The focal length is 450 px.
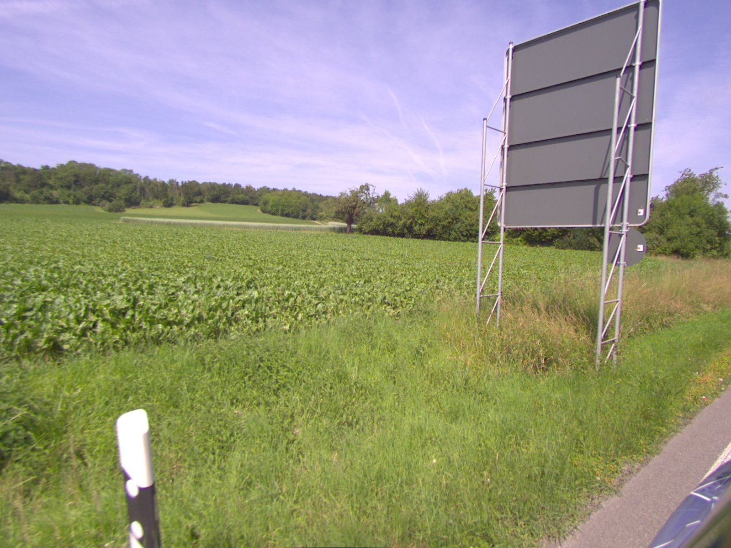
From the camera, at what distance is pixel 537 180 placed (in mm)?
8349

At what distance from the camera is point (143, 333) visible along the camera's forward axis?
5749 mm

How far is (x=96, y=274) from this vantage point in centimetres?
1069

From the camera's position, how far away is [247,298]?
27.6 feet

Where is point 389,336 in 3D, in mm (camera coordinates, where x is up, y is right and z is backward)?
(-934, 362, -7080)

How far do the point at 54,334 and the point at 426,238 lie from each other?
54.7 meters

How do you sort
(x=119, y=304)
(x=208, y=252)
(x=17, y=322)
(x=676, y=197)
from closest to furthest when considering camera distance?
(x=17, y=322) < (x=119, y=304) < (x=208, y=252) < (x=676, y=197)

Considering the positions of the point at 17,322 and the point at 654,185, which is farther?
the point at 654,185

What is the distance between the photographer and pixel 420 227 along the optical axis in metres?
61.8

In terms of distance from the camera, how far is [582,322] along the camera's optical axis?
28.6 ft

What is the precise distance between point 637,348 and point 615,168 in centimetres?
311

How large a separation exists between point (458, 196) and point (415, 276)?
4772 cm

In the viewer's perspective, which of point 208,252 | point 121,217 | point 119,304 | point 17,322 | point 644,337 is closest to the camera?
point 17,322

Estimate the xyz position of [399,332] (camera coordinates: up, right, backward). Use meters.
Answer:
(-0.86, 0.51, -7.02)

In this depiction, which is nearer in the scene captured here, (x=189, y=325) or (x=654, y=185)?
(x=189, y=325)

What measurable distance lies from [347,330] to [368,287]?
18.3 feet

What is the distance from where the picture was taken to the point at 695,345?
28.0ft

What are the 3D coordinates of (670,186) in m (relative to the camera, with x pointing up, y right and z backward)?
(11.07, 39.92, -61.81)

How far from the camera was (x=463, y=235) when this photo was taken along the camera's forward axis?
5915cm

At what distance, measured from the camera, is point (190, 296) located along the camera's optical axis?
25.6 feet

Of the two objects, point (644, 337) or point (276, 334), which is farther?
point (644, 337)

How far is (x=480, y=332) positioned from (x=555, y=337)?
62.1 inches

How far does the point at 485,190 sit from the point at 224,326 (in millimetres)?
5031
